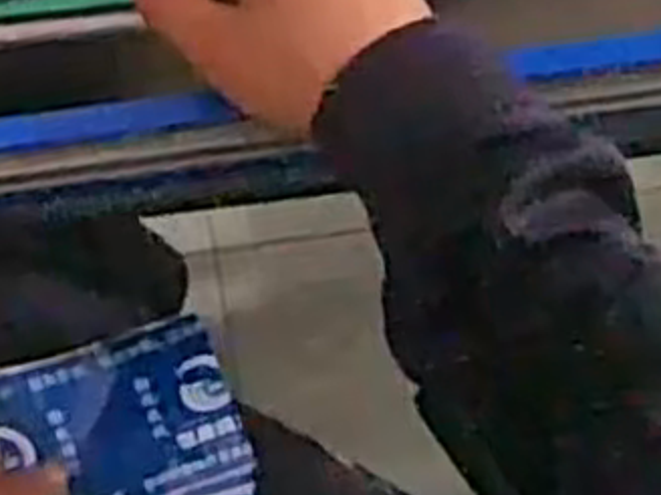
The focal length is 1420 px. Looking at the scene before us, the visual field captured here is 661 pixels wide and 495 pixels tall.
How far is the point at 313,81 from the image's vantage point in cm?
49.9

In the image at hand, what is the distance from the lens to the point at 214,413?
609 mm

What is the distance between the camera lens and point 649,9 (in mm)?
677

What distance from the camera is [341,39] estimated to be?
0.503 m
